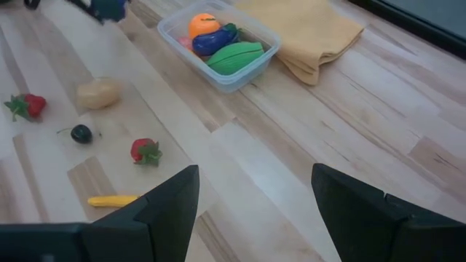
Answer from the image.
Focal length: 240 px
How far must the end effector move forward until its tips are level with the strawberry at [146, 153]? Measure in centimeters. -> 16.3 cm.
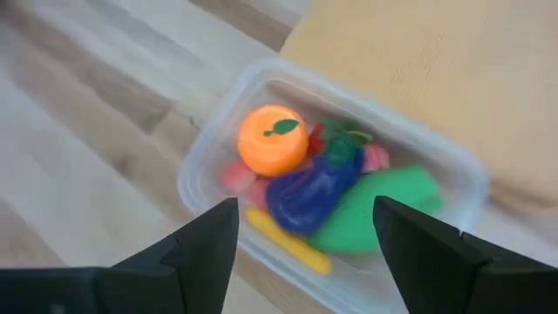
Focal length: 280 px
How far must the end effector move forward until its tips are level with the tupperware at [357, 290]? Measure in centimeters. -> 6.6 cm.
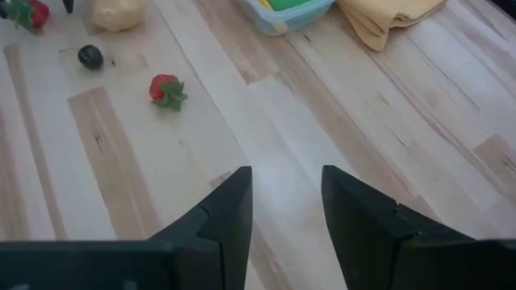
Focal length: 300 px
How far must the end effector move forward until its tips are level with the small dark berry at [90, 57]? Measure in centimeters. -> 22.9 cm.
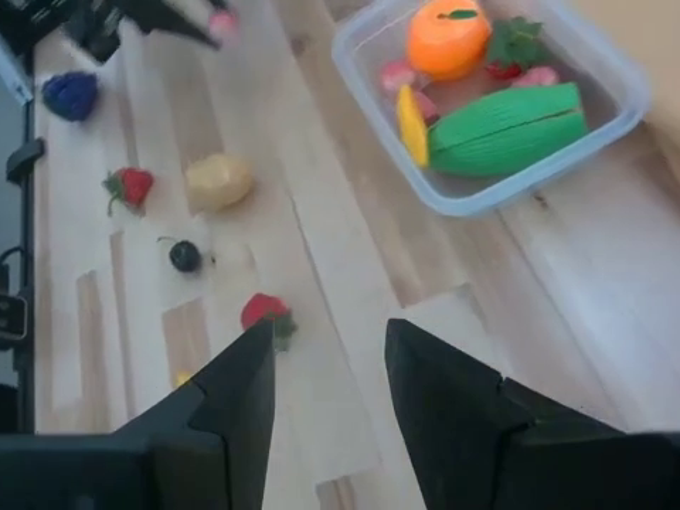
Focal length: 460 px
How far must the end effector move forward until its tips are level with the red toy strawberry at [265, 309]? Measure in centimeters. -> 17.2 cm.
